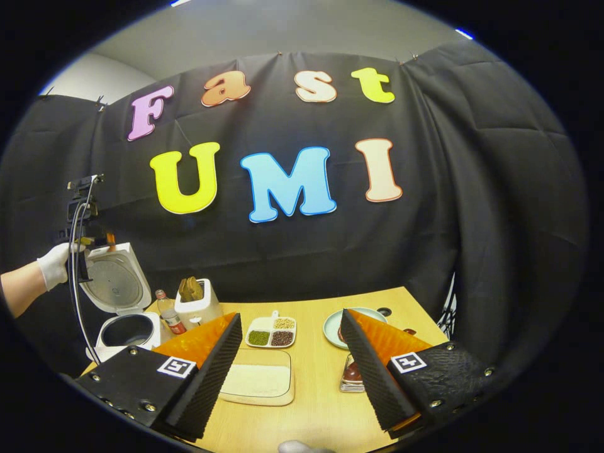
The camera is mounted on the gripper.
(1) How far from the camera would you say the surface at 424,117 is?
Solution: 72.9cm
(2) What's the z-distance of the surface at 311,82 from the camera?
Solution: 68.8cm
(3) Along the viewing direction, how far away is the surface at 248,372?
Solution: 38.4cm
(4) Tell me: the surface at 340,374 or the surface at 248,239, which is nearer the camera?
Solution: the surface at 340,374
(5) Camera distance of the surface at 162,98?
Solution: 60.6cm
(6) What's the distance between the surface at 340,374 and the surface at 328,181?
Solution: 72.5cm
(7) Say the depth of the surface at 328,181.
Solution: 76.2cm
